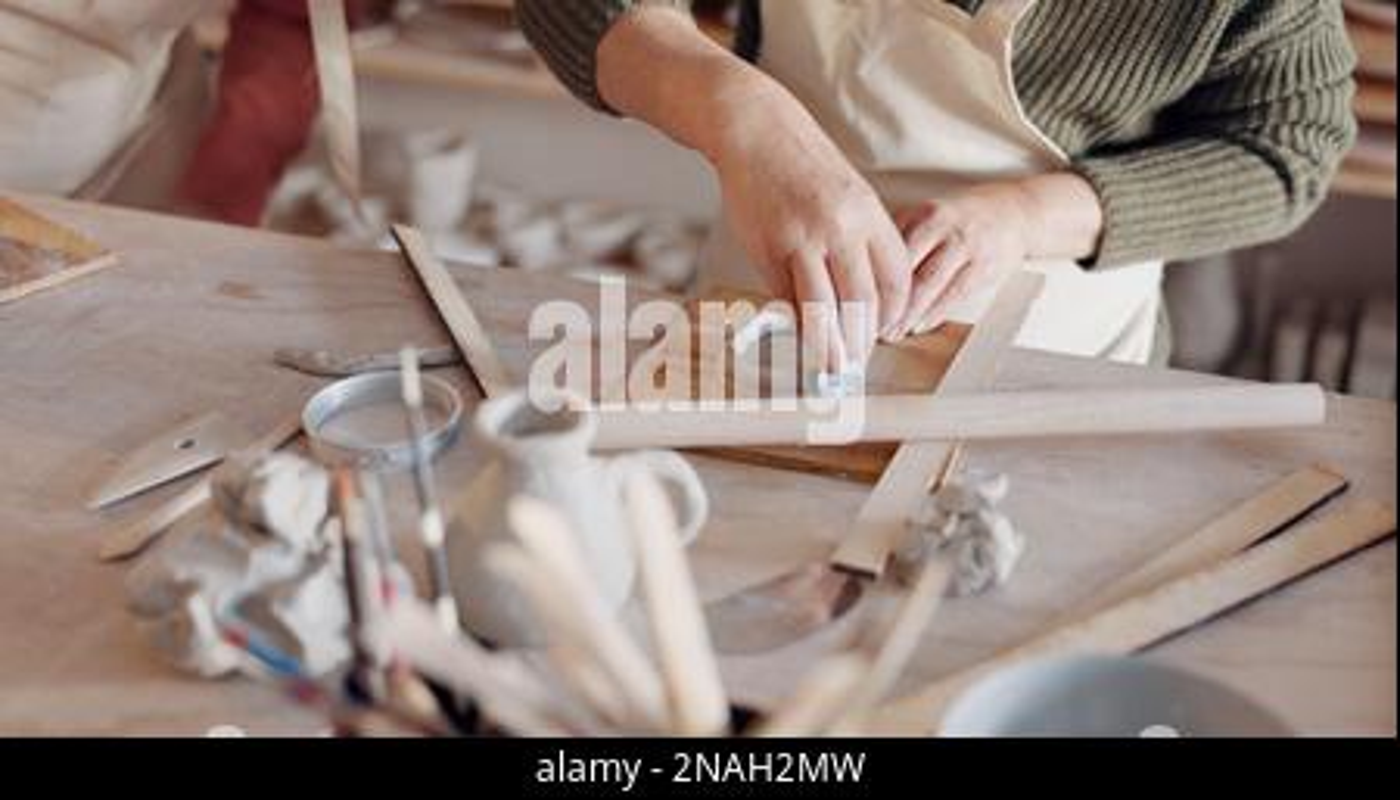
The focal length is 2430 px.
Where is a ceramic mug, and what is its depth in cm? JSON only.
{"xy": [561, 487], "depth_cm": 123.8}
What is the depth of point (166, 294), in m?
1.72
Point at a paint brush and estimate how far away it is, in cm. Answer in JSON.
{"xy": [427, 496], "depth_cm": 116.1}
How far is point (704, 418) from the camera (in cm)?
149.9
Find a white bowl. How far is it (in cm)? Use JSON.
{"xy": [1106, 705], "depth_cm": 119.6}
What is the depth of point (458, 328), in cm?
163.7
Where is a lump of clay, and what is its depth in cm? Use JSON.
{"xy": [247, 571], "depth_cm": 126.4}
